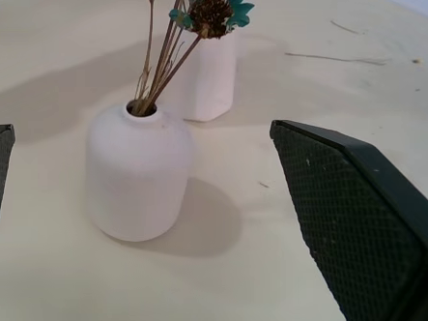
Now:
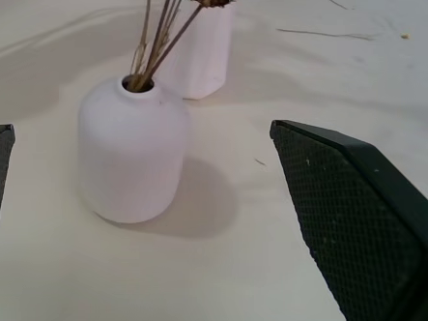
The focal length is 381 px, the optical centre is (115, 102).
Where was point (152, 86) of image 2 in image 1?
[155, 110]
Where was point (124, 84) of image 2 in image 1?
[128, 109]
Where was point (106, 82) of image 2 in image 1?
[113, 107]
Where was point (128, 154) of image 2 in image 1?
[132, 174]
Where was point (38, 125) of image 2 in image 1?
[50, 145]
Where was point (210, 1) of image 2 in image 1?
[207, 33]
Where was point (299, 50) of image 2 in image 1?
[307, 74]
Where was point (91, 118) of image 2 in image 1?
[97, 140]
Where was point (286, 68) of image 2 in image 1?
[294, 91]
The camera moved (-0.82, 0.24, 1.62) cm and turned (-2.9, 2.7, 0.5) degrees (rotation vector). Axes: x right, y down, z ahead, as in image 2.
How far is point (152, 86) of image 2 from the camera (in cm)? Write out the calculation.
In image 1: (155, 110)
Lens distortion: small
With the camera's turn undone = (155, 110) rotated by (2.9, -2.7, -0.5) degrees = (137, 90)
Parallax in x = 137 − 152 = -15 px
Pixels from centre = 137 − 115 = 22 px
Depth = (focal length × move right − pixels from centre × move ahead) / parallax = (381 × (-0.82) − 22 × 1.62) / (-15) = (-312.42 − 35.64) / (-15) = -348.06 / (-15) = 23.2 cm
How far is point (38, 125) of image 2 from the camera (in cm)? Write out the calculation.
In image 1: (50, 145)
Lens distortion: small
With the camera's turn undone = (50, 145) rotated by (2.9, -2.7, -0.5) degrees = (32, 127)
Parallax in x = 32 − 38 = -6 px, too small to triangulate
Estimated depth ≈ 33.0 cm
